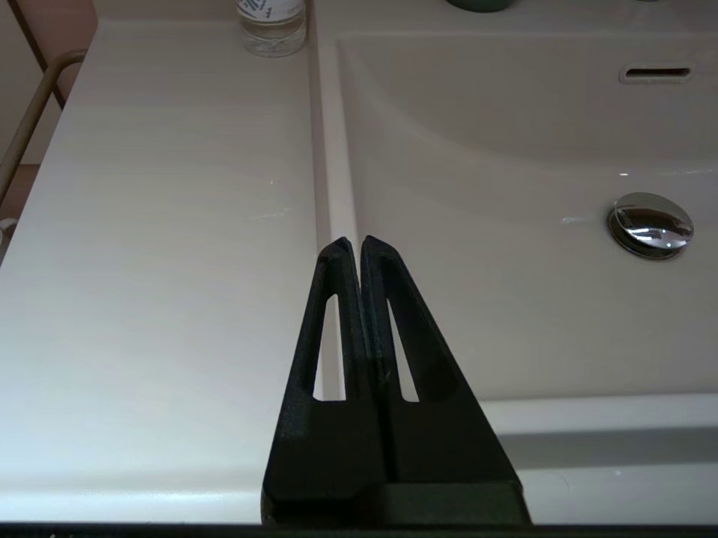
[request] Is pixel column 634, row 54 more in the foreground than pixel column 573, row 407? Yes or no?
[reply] No
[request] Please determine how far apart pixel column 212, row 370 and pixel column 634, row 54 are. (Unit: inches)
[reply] 17.7 in
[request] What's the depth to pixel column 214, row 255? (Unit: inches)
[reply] 12.4 in
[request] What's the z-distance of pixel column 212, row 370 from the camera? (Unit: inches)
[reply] 10.4 in
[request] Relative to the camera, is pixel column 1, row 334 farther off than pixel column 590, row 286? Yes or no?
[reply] No
